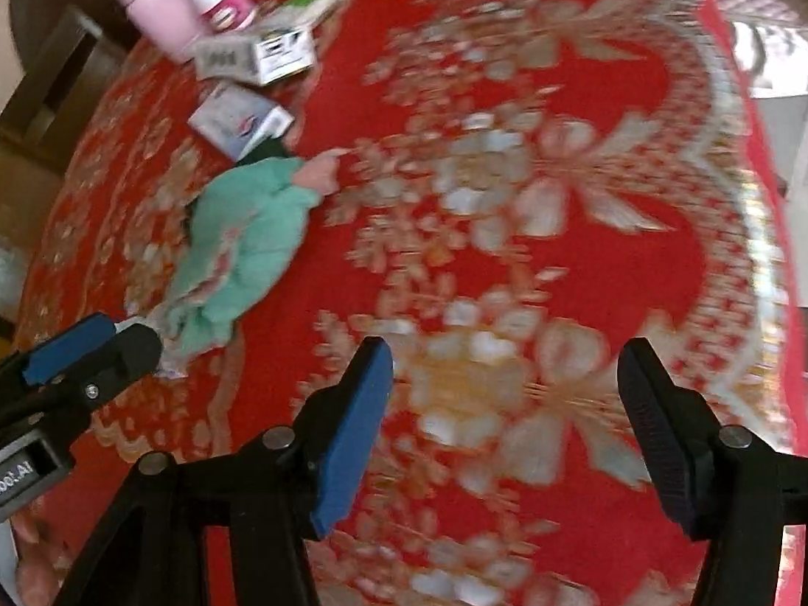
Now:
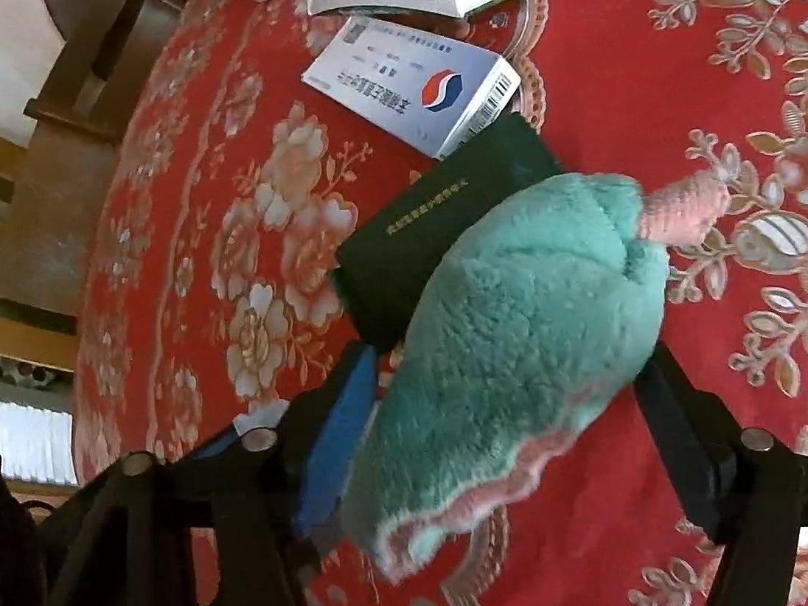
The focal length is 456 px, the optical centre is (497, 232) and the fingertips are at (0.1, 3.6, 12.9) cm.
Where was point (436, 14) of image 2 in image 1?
[252, 83]
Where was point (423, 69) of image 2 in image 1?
[243, 114]
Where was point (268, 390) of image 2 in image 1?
[145, 306]
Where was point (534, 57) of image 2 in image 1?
[306, 105]
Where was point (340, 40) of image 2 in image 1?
[212, 96]
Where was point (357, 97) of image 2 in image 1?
[213, 131]
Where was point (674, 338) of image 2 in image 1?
[323, 244]
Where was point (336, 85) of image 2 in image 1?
[204, 124]
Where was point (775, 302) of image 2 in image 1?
[375, 222]
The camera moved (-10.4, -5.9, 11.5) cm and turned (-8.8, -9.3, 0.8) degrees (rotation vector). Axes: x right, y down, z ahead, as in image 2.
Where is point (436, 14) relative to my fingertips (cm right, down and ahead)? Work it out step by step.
Match in image 1: (252, 83)
Lens distortion: too large to triangulate
Depth by eye ≈ 16.9 cm
Right of the camera ≈ -2.5 cm
Down from the camera ≈ -8.9 cm
From the fingertips = (right, down, depth) − fingertips = (-2.5, -8.9, 16.9) − (0.1, 3.6, 12.9) = (-2.6, -12.5, 4.0) cm
Would closing now pinch that exact spot? no
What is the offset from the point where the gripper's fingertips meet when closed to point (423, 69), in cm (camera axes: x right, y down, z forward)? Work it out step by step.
Match in image 1: (243, 114)
Lens distortion: too large to triangulate
Depth by eye ≈ 17.0 cm
Right of the camera ≈ -2.9 cm
Down from the camera ≈ -6.4 cm
From the fingertips = (right, down, depth) − fingertips = (-2.9, -6.4, 17.0) − (0.1, 3.6, 12.9) = (-3.0, -10.0, 4.1) cm
Would closing now pinch that exact spot? no
